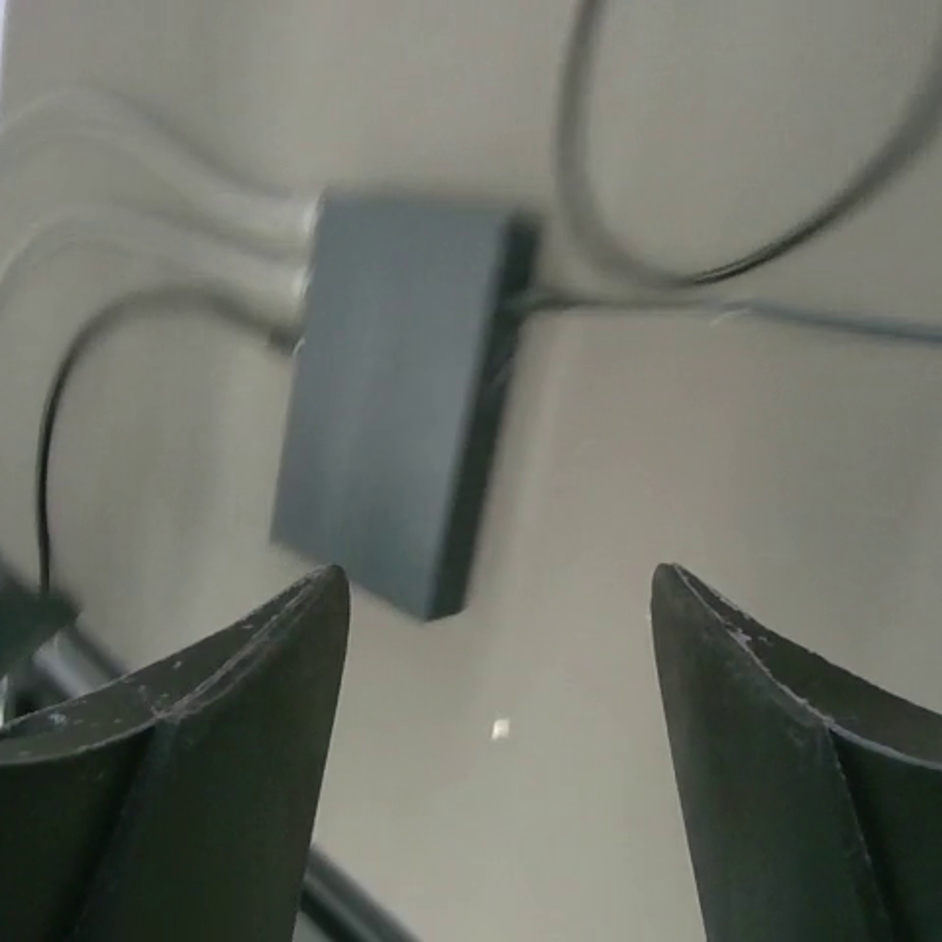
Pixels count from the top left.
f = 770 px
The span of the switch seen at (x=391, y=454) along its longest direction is 15.4 centimeters.
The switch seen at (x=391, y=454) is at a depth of 30.4 centimeters.
